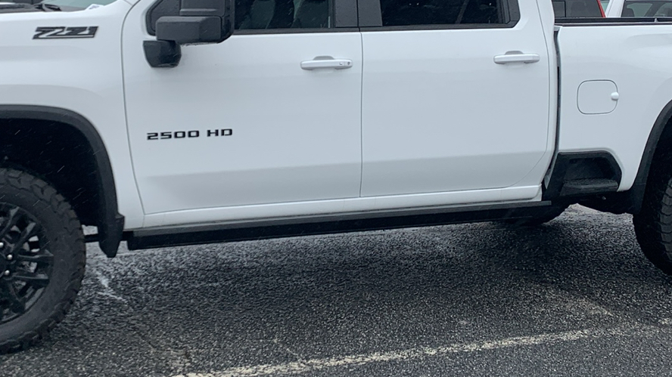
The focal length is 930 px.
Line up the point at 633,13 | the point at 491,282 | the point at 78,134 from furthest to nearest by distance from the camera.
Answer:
1. the point at 633,13
2. the point at 491,282
3. the point at 78,134

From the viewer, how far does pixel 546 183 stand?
199 inches

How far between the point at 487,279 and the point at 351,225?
1350 mm

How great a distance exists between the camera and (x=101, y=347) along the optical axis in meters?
4.29

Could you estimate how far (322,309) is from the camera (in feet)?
16.4

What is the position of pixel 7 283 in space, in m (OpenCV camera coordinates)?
(-1.44, 0.42, 4.01)

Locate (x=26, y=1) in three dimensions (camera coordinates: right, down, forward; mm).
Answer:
(-3747, -2273, 10939)

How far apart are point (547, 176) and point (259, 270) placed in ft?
5.91

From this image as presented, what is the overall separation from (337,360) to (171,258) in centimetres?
199

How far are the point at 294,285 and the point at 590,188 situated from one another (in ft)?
5.64

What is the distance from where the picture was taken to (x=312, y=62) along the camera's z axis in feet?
14.2

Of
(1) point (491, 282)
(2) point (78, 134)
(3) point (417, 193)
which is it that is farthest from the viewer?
(1) point (491, 282)

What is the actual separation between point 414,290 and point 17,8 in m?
2.68

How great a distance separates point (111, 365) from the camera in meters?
4.09

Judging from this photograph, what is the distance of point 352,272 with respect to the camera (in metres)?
5.74

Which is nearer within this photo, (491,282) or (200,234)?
(200,234)

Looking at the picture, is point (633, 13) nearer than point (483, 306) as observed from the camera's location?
No

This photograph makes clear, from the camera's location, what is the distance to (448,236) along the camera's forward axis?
6770 millimetres

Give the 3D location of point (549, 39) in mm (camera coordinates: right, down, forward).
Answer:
(1100, -776, 4909)

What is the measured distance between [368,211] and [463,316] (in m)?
0.82

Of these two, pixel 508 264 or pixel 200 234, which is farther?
pixel 508 264

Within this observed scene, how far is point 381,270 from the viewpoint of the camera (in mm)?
5819

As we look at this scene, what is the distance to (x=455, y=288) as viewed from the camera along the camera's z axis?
5.50 m
